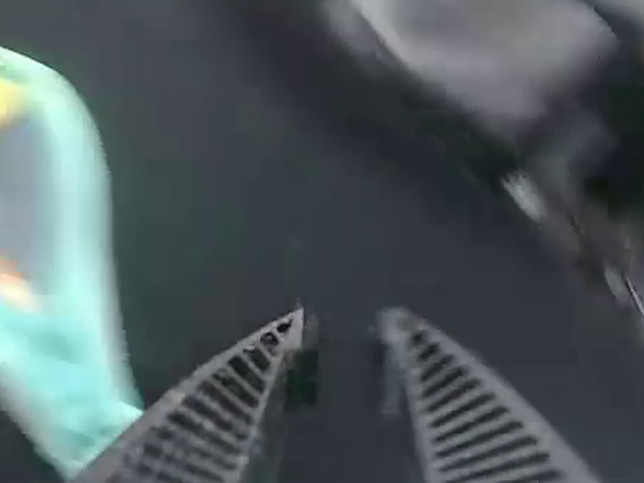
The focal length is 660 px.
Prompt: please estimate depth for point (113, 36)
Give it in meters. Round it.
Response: Depth: 0.51 meters.

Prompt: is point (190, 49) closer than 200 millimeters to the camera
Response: nope

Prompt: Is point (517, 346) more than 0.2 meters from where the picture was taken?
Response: yep

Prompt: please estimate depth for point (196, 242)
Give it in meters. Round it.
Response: Looks like 0.43 meters.

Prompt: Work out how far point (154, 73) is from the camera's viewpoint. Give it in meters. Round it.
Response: Around 0.50 meters.

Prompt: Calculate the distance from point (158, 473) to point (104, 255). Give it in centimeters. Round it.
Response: My estimate is 34 centimeters.

